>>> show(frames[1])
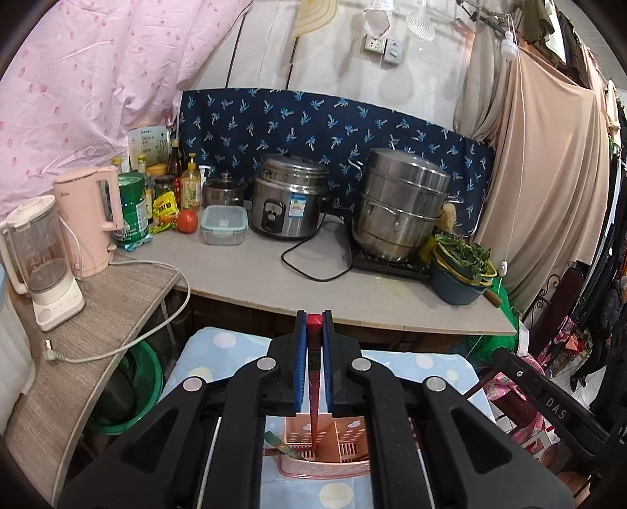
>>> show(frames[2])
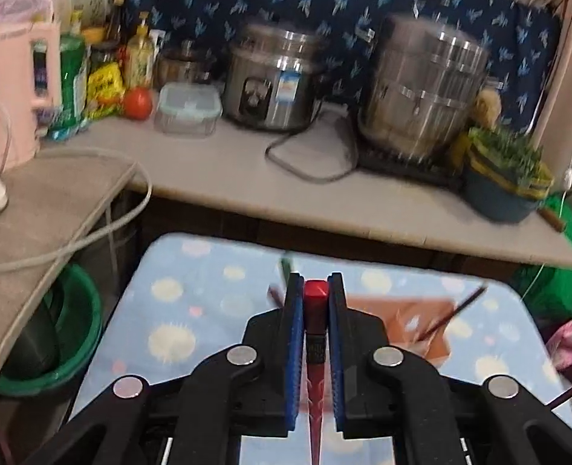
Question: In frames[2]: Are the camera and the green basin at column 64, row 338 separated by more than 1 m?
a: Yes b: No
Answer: b

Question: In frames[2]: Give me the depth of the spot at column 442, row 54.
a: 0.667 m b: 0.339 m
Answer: a

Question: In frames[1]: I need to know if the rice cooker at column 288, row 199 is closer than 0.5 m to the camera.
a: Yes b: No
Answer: b

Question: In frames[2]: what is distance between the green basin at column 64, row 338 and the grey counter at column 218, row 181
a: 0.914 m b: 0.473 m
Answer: b

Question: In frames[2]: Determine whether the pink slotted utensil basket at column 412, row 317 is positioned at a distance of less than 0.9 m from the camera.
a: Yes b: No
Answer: a

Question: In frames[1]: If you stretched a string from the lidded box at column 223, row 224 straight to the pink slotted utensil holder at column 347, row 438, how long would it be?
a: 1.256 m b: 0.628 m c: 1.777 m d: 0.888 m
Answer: b

